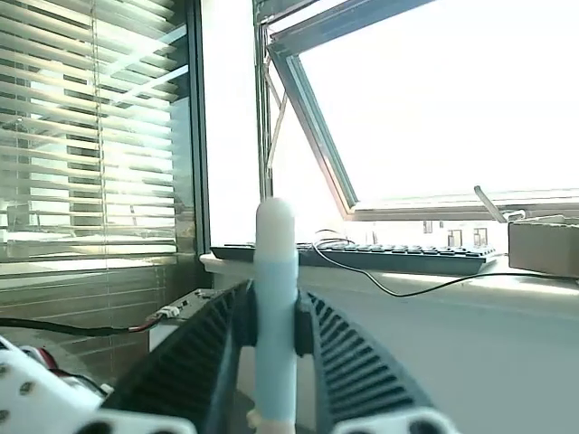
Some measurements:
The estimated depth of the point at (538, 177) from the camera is 80.8 cm.
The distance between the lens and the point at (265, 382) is 12.7 cm.
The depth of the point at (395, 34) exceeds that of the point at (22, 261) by 20.8 cm.
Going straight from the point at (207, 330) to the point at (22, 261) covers 64.2 cm.
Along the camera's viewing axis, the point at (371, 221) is 107.9 cm out.
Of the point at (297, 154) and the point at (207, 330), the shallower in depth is the point at (207, 330).
